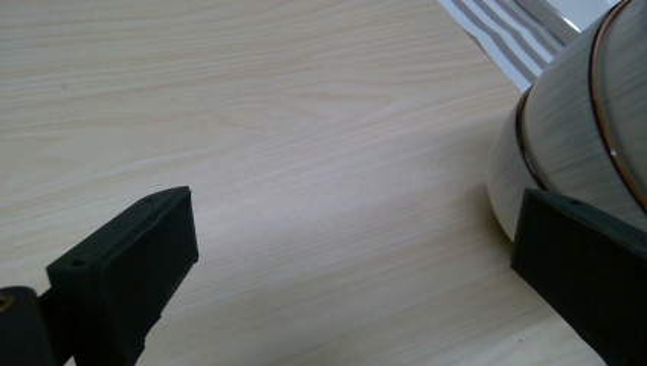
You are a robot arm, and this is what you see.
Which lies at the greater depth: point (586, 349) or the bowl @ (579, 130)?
point (586, 349)
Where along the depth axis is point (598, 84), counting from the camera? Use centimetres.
10.7 cm
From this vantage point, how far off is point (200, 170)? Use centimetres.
19.1 cm
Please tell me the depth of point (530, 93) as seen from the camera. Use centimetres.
14.6 cm
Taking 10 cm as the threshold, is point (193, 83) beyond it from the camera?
yep
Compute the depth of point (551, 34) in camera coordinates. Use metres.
0.303 m
